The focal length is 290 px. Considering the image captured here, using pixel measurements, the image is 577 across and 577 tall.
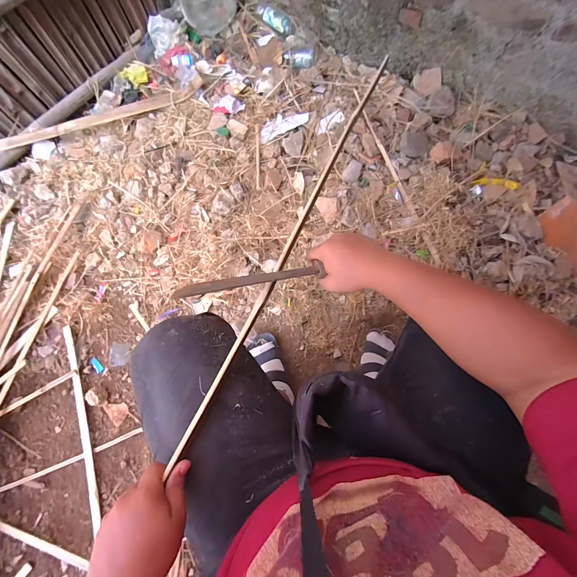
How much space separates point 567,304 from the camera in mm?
761

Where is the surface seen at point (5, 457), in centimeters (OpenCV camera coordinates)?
(-75.4, 44.9, 76.7)

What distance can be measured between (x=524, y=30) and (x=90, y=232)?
56.47 inches

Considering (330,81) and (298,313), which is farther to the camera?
(330,81)

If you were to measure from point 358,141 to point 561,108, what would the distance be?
64.5cm

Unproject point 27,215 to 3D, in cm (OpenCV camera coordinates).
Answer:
(-86.2, -24.1, 95.4)

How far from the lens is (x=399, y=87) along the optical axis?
3.302 ft

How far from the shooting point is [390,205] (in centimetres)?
88.7

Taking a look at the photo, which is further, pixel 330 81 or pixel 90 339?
pixel 330 81

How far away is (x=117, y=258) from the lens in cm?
91.3

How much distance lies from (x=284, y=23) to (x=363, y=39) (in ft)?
1.05

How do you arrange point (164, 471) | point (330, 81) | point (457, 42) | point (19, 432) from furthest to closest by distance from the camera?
1. point (330, 81)
2. point (457, 42)
3. point (19, 432)
4. point (164, 471)

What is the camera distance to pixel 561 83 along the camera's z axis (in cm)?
87.0

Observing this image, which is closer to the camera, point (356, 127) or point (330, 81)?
point (356, 127)

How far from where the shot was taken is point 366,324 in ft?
2.71

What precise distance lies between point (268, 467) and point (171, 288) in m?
0.63

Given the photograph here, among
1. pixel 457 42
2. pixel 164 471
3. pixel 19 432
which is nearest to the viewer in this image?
pixel 164 471

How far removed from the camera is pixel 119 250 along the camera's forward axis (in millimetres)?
919

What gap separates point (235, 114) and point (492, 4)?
813 millimetres

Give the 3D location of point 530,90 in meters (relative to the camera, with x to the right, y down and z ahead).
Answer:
(0.767, -0.627, 0.913)

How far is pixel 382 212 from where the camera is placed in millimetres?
879

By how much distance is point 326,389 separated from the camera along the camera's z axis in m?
0.35

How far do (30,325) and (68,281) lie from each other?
155mm
